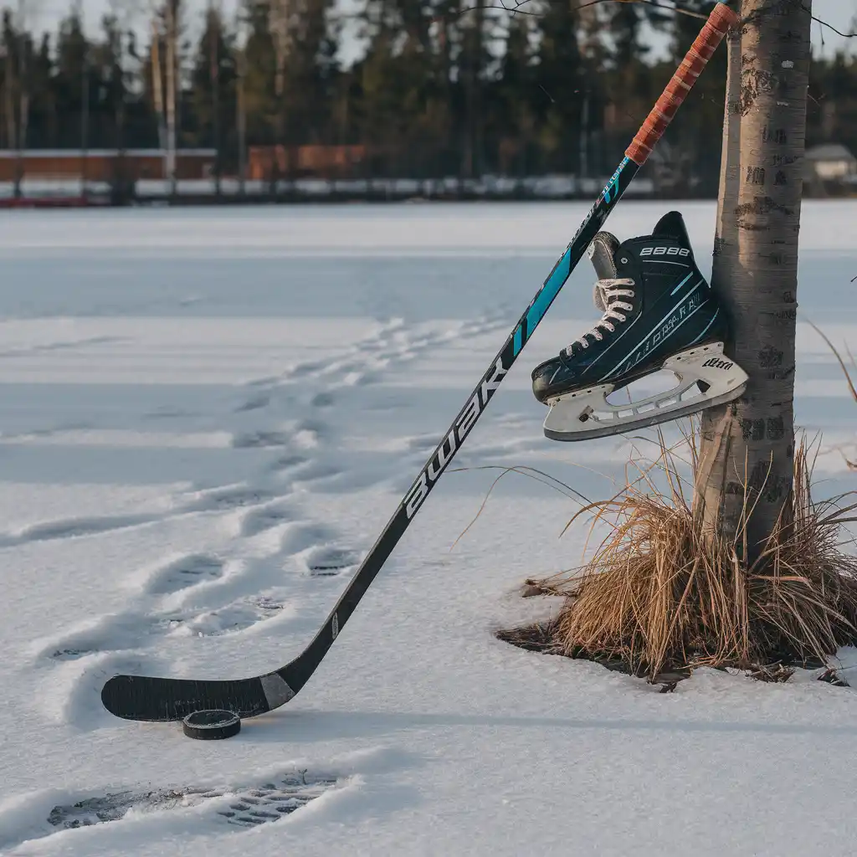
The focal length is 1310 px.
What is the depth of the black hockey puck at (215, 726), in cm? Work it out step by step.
Edge pixels: (181, 724), (241, 724)
Real size ≈ 11.3 cm
Size in the image = 241 − 181 = 60 px
Distance from the camera = focal length × real size ÷ size in the image = 1310 × 11.3 ÷ 60 = 246.7 cm
